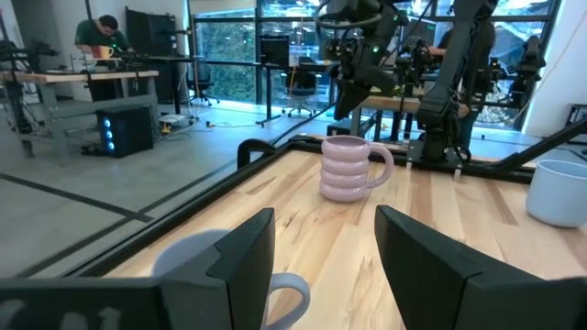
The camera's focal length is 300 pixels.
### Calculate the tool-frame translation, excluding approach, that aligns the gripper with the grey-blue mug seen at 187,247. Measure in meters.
Left by 0.102m; down by 0.093m.

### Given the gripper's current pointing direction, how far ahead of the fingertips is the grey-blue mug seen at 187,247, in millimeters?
114mm.

